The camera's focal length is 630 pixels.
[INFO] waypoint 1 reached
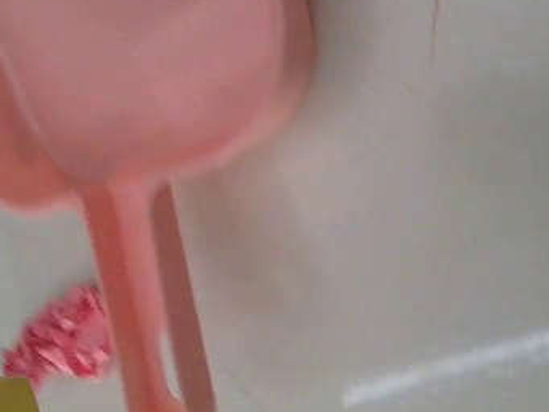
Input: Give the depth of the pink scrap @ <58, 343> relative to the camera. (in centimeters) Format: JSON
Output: {"value_cm": 25.1}
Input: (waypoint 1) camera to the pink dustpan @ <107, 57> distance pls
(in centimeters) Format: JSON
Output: {"value_cm": 21.9}
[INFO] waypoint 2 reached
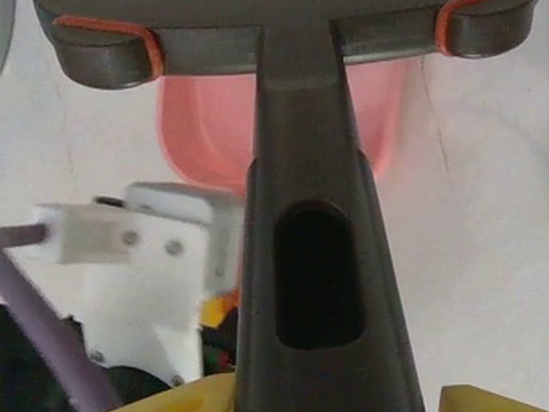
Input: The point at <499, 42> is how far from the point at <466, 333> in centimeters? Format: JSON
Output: {"value_cm": 20.4}
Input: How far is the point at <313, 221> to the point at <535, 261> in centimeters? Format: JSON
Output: {"value_cm": 22.4}
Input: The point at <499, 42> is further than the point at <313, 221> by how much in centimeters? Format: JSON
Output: {"value_cm": 4.7}
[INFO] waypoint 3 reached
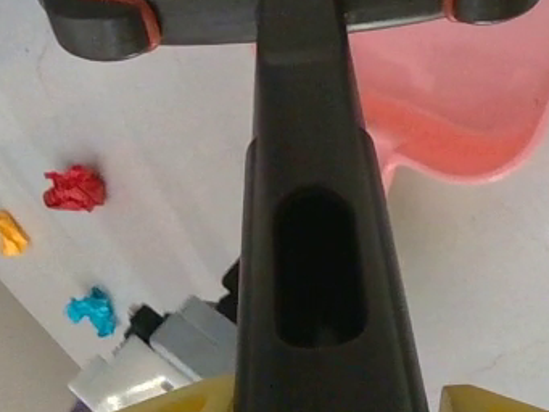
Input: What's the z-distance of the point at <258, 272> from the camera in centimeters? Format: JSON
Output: {"value_cm": 9.4}
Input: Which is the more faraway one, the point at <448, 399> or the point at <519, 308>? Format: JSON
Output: {"value": "point at <519, 308>"}
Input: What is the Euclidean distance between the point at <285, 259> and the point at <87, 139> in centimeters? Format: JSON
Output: {"value_cm": 42.6}
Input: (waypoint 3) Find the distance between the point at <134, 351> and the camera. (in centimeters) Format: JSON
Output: {"value_cm": 23.8}
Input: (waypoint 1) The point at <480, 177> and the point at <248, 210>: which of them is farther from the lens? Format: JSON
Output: {"value": "point at <248, 210>"}
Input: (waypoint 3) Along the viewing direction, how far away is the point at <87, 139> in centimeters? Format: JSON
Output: {"value_cm": 49.2}
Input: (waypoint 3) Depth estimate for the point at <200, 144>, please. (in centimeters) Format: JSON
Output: {"value_cm": 41.1}
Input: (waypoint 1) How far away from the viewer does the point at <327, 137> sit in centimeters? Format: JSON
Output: {"value_cm": 18.7}
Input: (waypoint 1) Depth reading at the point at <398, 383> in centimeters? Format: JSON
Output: {"value_cm": 19.9}
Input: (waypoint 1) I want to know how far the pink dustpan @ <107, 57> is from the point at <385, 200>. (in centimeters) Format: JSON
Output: {"value_cm": 10.7}
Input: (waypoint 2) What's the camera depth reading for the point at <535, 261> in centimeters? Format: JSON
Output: {"value_cm": 29.0}
